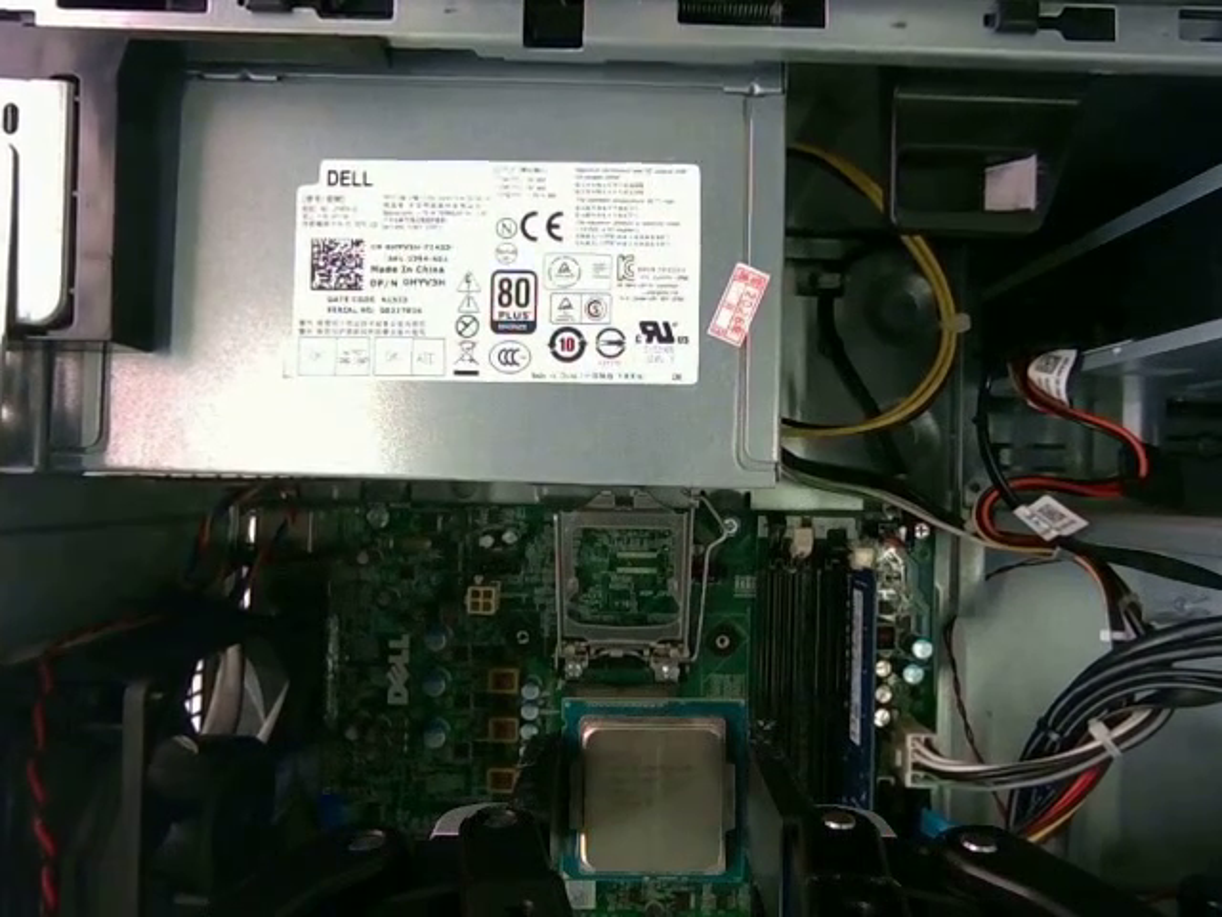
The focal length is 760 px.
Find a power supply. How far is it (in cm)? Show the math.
Location: (442, 287)
Edges: (177, 265), (778, 279)
Apparent span = √((778 - 177)² + (279 - 265)²) = 601 px
Physical span ≈ 11.5 cm
Distance = focal length × physical span / apparent span = 760 × 11.5 / 601 = 14.5 cm
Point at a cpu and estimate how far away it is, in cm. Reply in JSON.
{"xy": [653, 791], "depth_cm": 15.3}
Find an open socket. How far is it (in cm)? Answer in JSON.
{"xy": [621, 575], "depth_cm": 28.5}
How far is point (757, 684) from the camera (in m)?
0.285
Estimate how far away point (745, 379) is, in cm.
14.4
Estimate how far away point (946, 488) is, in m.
0.296
